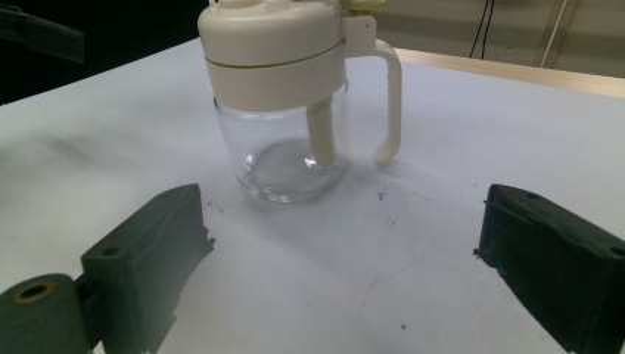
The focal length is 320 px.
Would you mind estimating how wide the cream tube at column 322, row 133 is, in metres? about 0.015 m
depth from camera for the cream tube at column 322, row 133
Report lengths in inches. about 7.4 in
